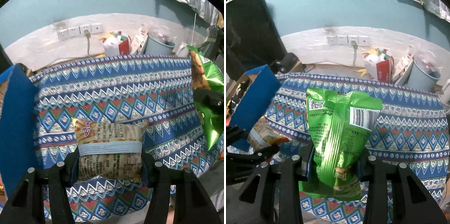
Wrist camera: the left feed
Along the camera's viewing axis, the patterned tablecloth located at (118, 96) is 10.2 inches out.
The camera depth at the small yellow snack pack located at (109, 144) is 3.2 inches.
The distance from the small yellow snack pack located at (109, 144) to the patterned tablecloth located at (118, 96) is 7.5 inches.
Relative to the camera, pixel (104, 118) sits at a depth of 9.2 inches.
